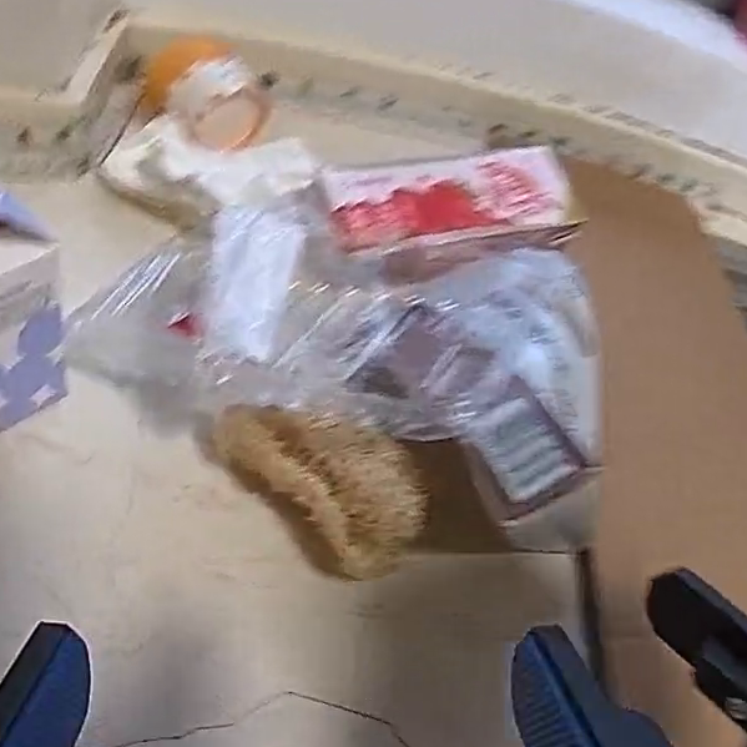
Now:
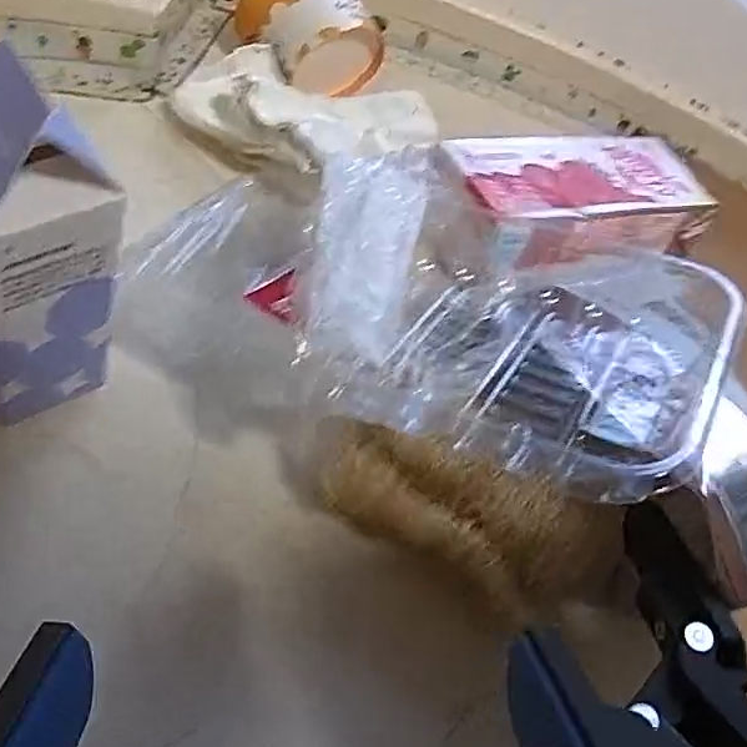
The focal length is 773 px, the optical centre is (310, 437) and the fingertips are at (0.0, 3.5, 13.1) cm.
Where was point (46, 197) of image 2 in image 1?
[4, 255]
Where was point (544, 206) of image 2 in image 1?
[404, 235]
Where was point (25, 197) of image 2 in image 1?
out of view
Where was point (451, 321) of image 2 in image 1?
[334, 328]
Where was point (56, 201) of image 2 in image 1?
[12, 256]
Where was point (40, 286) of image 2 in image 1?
[8, 318]
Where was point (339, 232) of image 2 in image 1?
[228, 266]
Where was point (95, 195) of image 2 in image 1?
[39, 248]
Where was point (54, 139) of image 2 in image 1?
[3, 214]
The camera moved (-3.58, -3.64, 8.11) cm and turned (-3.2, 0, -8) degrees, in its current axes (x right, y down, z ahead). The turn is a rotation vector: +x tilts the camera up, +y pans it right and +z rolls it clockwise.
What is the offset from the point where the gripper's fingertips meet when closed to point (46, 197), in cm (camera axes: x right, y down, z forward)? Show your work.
Match in image 1: (4, 255)
Lens distortion: too large to triangulate
Depth ≈ 18.6 cm
Right of the camera ≈ -6.9 cm
Down from the camera ≈ -6.2 cm
Offset = (right, down, depth) - fingertips = (-6.9, -6.2, 18.6) - (0.0, 3.5, 13.1) = (-6.9, -9.7, 5.5) cm
Between the fingers? no
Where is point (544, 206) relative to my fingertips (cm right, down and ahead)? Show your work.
Match in image 1: (404, 235)
Lens distortion: too large to triangulate
Depth ≈ 33.0 cm
Right of the camera ≈ 10.7 cm
Down from the camera ≈ -10.6 cm
Offset = (right, down, depth) - fingertips = (10.7, -10.6, 33.0) - (0.0, 3.5, 13.1) = (10.7, -14.1, 19.9) cm
Between the fingers? no
